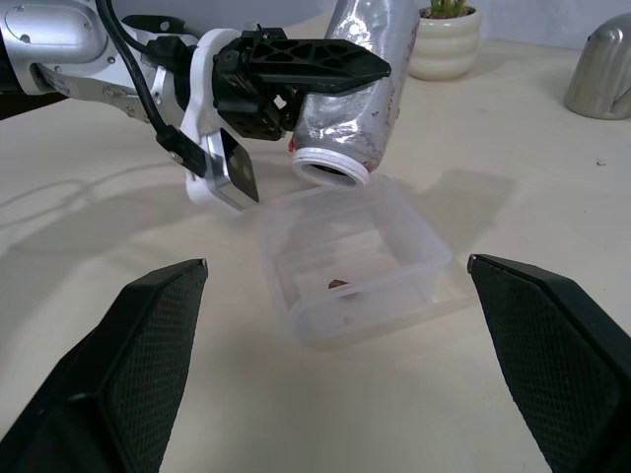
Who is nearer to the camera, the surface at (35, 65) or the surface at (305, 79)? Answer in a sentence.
Of the surface at (35, 65) and the surface at (305, 79), nearest the camera position is the surface at (305, 79).

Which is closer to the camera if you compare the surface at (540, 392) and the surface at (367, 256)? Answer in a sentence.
For the surface at (540, 392) versus the surface at (367, 256), closer to the camera is the surface at (540, 392).

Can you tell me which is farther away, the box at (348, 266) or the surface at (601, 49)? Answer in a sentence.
Between the box at (348, 266) and the surface at (601, 49), the more distant from the lens is the surface at (601, 49).

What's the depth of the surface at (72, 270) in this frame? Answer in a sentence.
From the lens, the surface at (72, 270) is about 12.0 in away.

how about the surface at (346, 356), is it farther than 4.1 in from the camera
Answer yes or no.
Yes

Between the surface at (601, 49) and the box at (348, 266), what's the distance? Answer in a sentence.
Measured in 3D, the distance from the surface at (601, 49) to the box at (348, 266) is 14.2 in.

